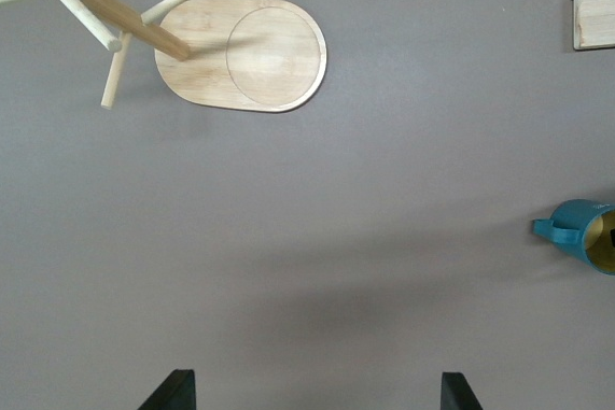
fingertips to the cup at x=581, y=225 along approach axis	32.4 cm
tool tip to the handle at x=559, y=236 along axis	32.6 cm
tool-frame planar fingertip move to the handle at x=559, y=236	right: 26.1 cm, up: 1.7 cm
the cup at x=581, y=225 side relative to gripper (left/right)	right
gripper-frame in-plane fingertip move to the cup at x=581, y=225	right: 28.4 cm, up: 3.0 cm
